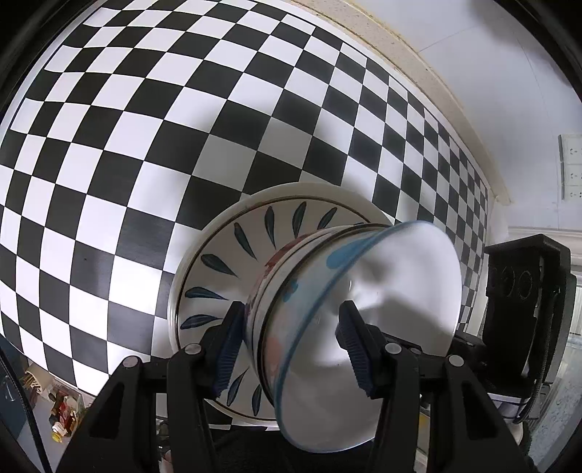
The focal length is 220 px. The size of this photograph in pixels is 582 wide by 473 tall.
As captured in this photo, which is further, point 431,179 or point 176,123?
point 431,179

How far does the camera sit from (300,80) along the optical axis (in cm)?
19.0

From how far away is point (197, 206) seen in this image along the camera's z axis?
6.42 inches

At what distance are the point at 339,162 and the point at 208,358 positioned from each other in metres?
0.21

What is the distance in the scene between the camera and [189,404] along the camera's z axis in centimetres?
4.6

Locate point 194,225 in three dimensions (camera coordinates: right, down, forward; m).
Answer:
(-0.077, -0.017, 0.163)

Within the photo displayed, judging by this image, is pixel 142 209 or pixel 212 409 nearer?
pixel 142 209

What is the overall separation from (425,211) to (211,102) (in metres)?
0.30

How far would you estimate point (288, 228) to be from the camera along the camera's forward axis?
159 millimetres

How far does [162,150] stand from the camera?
5.80 inches

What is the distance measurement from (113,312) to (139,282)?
3.9 centimetres

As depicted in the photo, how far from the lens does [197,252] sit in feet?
0.41

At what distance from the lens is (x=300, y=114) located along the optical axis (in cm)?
19.3

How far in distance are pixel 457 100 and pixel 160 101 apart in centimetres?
46.6

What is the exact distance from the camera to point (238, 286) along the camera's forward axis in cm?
15.5

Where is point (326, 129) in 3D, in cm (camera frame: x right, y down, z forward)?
(3.5, -12.1, 20.5)

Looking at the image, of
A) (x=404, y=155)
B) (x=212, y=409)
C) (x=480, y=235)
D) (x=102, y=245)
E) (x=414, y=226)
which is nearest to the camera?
(x=414, y=226)

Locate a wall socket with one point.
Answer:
(571,167)
